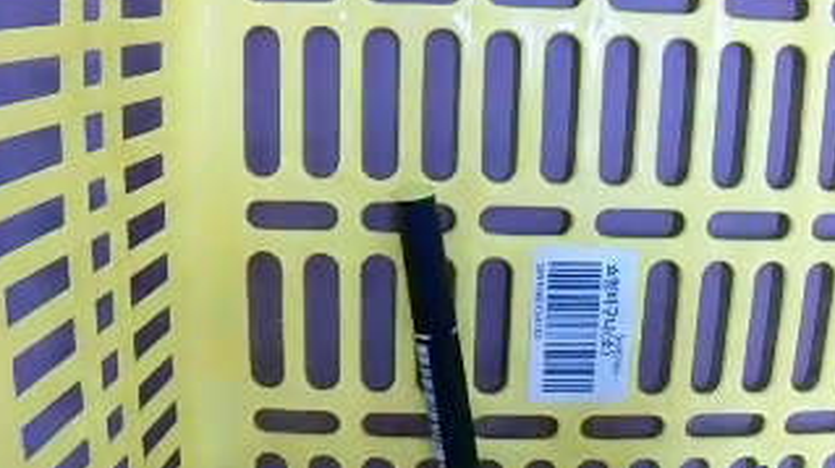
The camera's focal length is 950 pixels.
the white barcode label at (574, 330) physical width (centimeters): 2.5
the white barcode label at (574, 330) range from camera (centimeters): 22.8
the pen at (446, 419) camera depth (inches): 8.7
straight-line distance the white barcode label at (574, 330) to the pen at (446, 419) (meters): 0.038
